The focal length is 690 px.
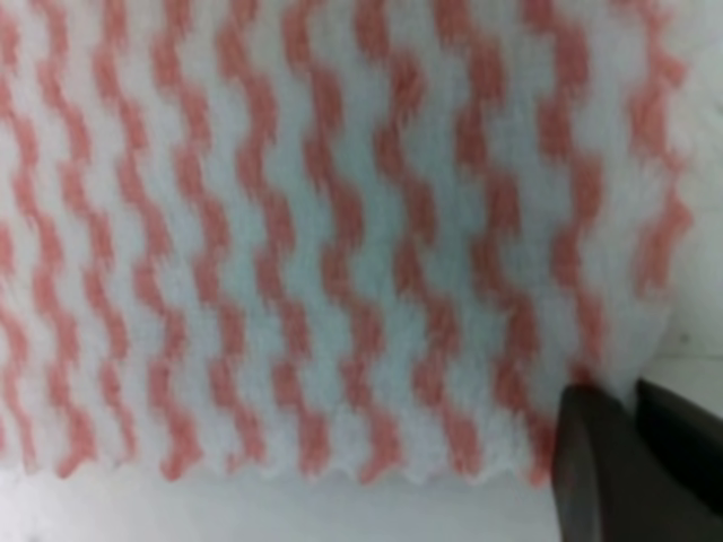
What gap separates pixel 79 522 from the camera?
0.548ft

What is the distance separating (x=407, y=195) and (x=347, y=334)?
3.1cm

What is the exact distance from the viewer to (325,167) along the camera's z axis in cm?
13.5

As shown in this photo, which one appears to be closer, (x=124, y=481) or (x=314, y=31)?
(x=314, y=31)

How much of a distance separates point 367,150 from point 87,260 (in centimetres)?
6.4

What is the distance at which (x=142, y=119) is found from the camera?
142 millimetres

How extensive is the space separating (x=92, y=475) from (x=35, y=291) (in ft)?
0.15

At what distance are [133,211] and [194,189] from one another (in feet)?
0.05

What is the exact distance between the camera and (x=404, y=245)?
135 millimetres

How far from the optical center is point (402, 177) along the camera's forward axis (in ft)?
0.43

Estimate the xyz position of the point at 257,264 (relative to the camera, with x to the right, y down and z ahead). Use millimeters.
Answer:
(-19, -5, 145)

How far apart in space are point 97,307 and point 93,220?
0.02 metres

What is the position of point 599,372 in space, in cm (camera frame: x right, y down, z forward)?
(4.7, 1.5, 12.8)

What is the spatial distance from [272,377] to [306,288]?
22 mm

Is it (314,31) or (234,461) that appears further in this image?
(234,461)

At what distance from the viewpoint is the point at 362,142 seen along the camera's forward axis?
132 mm

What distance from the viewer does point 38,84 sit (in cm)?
14.0

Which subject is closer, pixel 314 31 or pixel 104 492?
pixel 314 31

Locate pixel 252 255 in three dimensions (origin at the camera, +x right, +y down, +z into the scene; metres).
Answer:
(-0.020, -0.007, 0.144)

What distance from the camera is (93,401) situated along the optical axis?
15.4 centimetres

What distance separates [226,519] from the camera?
0.16 meters
